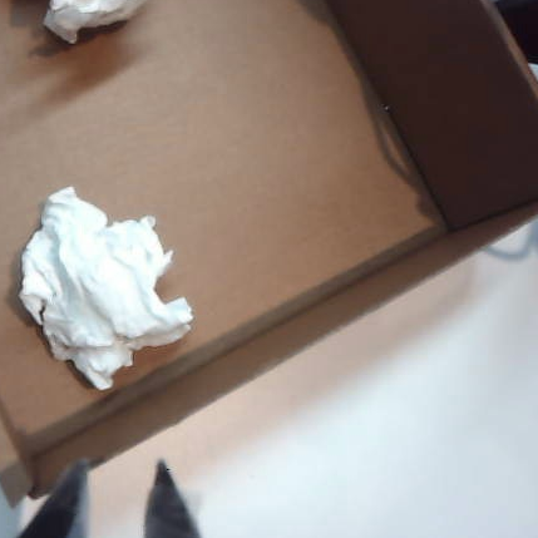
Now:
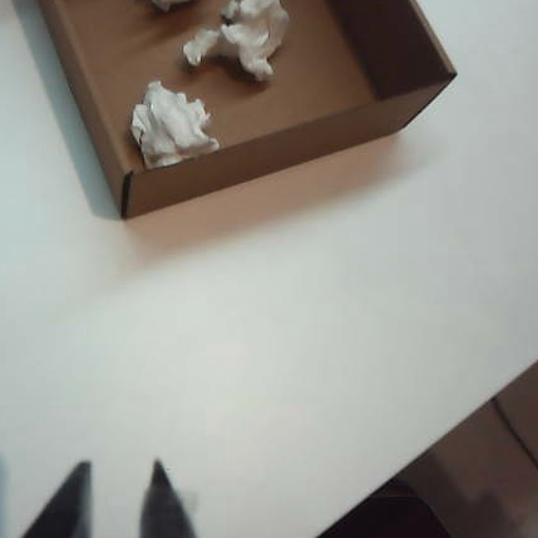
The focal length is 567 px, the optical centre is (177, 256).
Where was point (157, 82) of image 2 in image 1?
[66, 189]
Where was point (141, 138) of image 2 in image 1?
[42, 313]
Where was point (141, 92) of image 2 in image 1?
[35, 205]
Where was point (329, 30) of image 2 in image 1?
[338, 71]
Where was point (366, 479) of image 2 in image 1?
out of view
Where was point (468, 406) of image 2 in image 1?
out of view
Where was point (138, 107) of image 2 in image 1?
[33, 244]
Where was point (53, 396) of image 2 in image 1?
out of view
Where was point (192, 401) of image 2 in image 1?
out of view
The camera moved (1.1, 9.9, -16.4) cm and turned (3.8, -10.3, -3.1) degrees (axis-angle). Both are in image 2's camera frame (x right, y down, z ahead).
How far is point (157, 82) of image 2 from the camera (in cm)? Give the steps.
Match in image 1: (66, 189)
Lens distortion: small
Without the rotation = (66, 189) rotated by (-3.8, 10.3, 3.1) degrees = (172, 225)
Parallax in y = 225 - 82 = 143 px
Pixels from centre = 225 - 256 = -31 px
Depth = (focal length · move down - pixels from centre · move ahead) / parallax = (567 · 9.9 - (-31) · (-16.4)) / 143 = (5613.3 - 508.4) / 143 = 5104.9 / 143 = 35.7 cm
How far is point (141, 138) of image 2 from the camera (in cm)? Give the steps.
Match in image 1: (42, 313)
Lens distortion: small
Without the rotation = (42, 313) rotated by (-3.8, 10.3, 3.1) degrees = (142, 345)
Parallax in y = 345 - 138 = 207 px
Pixels from centre = 345 - 256 = 89 px
Depth = (focal length · move down - pixels from centre · move ahead) / parallax = (567 · 9.9 - 89 · (-16.4)) / 207 = (5613.3 - (-1459.6)) / 207 = 7072.9 / 207 = 34.2 cm
